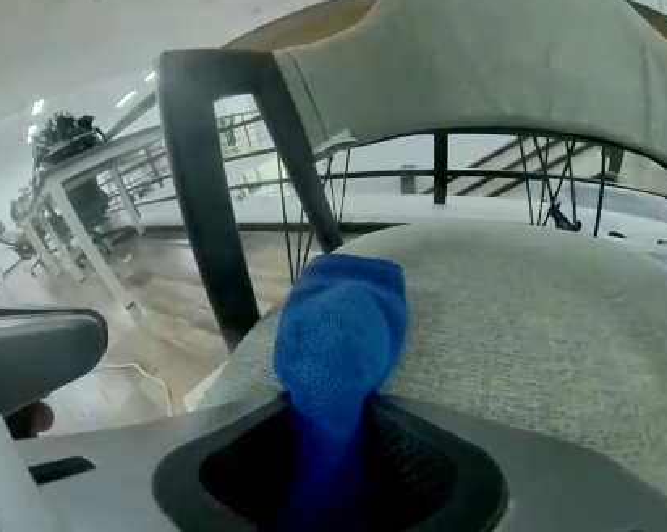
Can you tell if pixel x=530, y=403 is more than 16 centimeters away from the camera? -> no
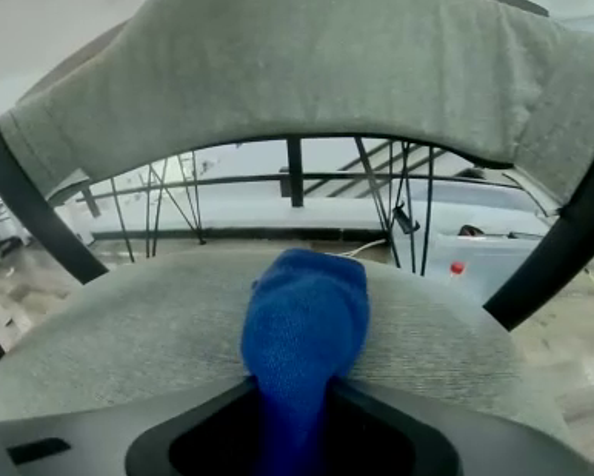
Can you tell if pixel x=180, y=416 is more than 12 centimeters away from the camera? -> no
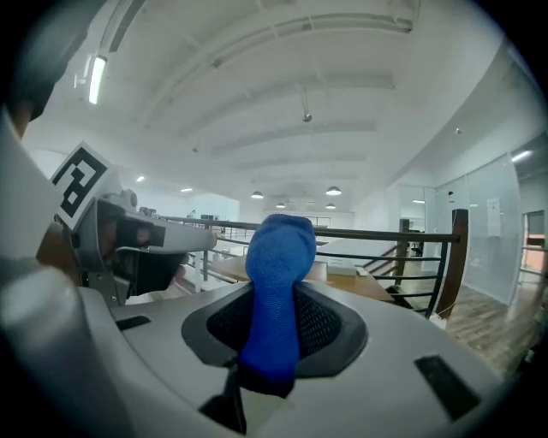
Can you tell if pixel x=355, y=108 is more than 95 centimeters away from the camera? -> yes
